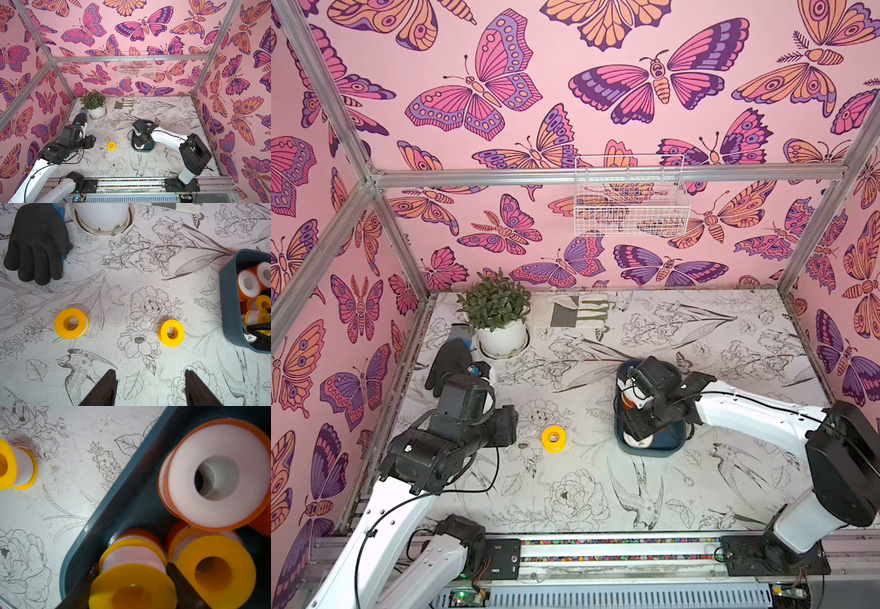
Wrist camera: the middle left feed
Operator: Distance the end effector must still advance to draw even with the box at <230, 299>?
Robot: 220 mm
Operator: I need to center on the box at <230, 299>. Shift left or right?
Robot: Right
